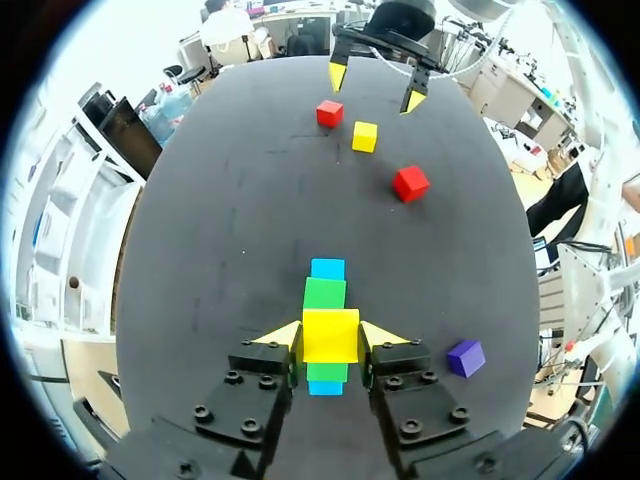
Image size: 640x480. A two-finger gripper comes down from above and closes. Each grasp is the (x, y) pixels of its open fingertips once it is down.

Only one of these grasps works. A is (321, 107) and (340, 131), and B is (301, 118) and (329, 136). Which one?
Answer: A

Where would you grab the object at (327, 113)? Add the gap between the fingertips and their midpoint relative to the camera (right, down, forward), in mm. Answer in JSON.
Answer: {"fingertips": [[315, 113], [345, 123]], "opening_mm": 53, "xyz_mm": [0, -200, 290]}

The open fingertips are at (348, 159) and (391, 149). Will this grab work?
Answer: No

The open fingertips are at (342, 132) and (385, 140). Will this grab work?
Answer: Yes

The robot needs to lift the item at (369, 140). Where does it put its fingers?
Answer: [[345, 139], [381, 144]]

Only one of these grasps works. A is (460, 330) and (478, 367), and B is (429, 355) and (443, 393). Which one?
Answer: A

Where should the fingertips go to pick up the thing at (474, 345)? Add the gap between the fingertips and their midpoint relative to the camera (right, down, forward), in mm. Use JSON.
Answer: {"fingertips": [[452, 334], [466, 381]], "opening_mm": 70, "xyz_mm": [149, 131, 180]}

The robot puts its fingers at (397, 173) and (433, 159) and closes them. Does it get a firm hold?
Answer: No

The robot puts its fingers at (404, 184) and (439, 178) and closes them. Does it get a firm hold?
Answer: No

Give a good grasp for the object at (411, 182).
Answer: [[381, 195], [425, 174]]

